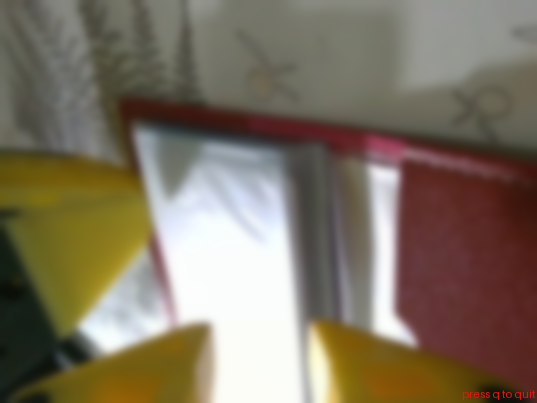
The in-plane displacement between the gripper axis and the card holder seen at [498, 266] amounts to 44 mm right and 23 mm up.
